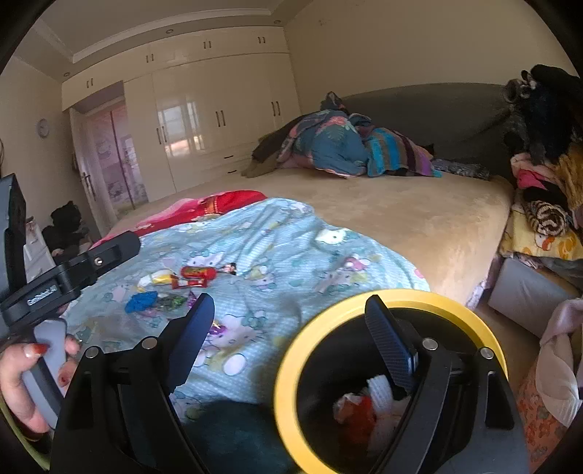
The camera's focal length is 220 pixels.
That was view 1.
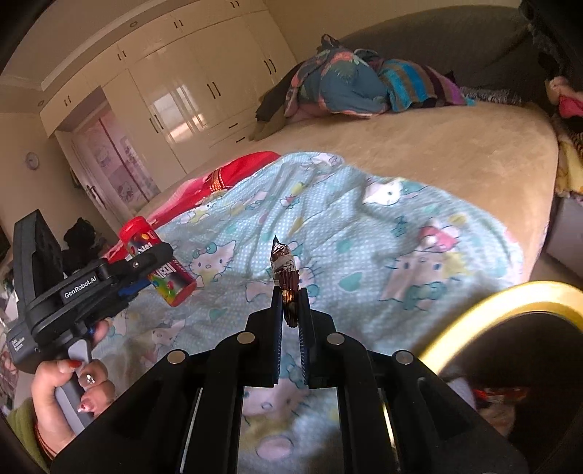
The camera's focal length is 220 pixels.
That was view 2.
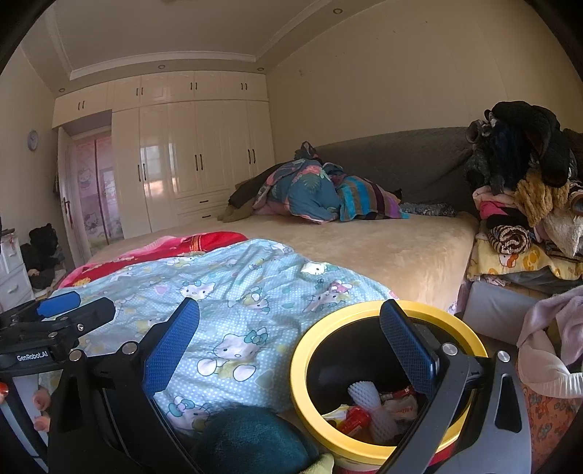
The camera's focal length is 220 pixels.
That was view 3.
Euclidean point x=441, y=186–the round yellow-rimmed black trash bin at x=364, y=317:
54.1 inches.
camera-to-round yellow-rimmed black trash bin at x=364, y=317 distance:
13.3 inches.
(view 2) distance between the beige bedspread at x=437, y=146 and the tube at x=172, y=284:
22.9 inches.
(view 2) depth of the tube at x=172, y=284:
6.5 inches.
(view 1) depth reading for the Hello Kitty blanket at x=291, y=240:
20.5 inches.
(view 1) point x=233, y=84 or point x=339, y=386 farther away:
Point x=233, y=84.
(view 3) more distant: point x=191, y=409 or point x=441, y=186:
Point x=441, y=186.
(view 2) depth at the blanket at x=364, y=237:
10.5 inches.
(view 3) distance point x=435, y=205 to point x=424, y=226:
17.4 inches.
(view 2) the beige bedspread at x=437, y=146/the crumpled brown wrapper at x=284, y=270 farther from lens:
The beige bedspread.
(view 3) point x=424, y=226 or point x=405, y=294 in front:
Point x=405, y=294.
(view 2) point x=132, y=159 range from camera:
106.1 inches.
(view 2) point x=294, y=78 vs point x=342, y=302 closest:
Point x=342, y=302.
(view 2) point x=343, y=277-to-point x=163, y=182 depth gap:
84.2 inches.
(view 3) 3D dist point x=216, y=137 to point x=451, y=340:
127.8 inches.
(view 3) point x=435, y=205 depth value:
48.4 inches.
